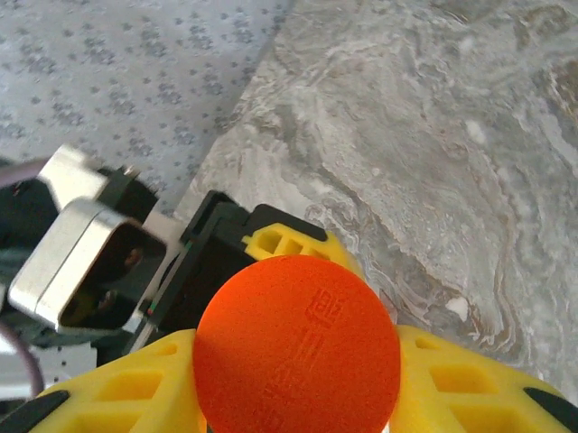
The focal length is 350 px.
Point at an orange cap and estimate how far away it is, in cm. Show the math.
Position in the image: (295, 354)
Edges: (194, 344), (398, 344)
Apparent size = 398 - 194 = 204 px
Actual size ≈ 4.5 cm
Depth = focal length × actual size / apparent size = 350 × 4.5 / 204 = 7.7 cm
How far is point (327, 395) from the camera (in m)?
0.07
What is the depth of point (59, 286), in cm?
11.2
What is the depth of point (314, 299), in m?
0.08
